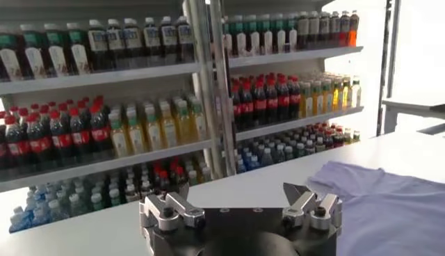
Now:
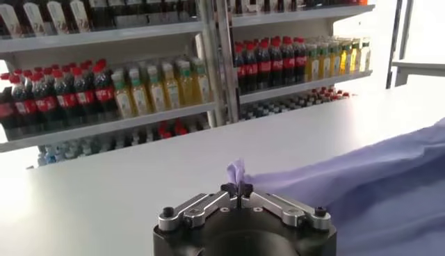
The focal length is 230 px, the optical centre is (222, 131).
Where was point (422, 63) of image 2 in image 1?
[410, 103]
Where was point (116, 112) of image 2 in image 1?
[111, 151]
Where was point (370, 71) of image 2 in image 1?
[362, 107]
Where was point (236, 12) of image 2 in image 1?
[233, 53]
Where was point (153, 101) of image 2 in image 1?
[149, 140]
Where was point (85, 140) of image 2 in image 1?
[78, 178]
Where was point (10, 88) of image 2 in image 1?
[3, 128]
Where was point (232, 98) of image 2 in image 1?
[228, 135]
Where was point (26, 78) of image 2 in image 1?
[22, 118]
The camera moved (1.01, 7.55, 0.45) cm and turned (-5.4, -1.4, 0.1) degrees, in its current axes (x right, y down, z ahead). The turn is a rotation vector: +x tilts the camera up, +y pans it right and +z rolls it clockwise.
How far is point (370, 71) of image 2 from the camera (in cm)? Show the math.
In image 1: (362, 107)
Lens distortion: small
With the camera's turn undone = (362, 107) rotated by (5.4, 1.4, -0.1) degrees = (372, 84)
Parallax in y = 84 - 71 = 13 px
Pixels from centre = 84 - 131 = -47 px
Depth = (focal length * move down - pixels from centre * move ahead) / parallax = (230 * 7.55 - (-47) * 0.45) / 13 = (1736.5 - (-21.15)) / 13 = 1757.65 / 13 = 135.2 cm
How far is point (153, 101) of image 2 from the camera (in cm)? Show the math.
In image 1: (149, 140)
Lens distortion: small
With the camera's turn undone = (149, 140) rotated by (5.4, 1.4, -0.1) degrees = (155, 118)
Parallax in y = 118 - 101 = 17 px
Pixels from centre = 118 - 131 = -13 px
Depth = (focal length * move down - pixels from centre * move ahead) / parallax = (230 * 7.55 - (-13) * 0.45) / 17 = (1736.5 - (-5.85)) / 17 = 1742.35 / 17 = 102.5 cm
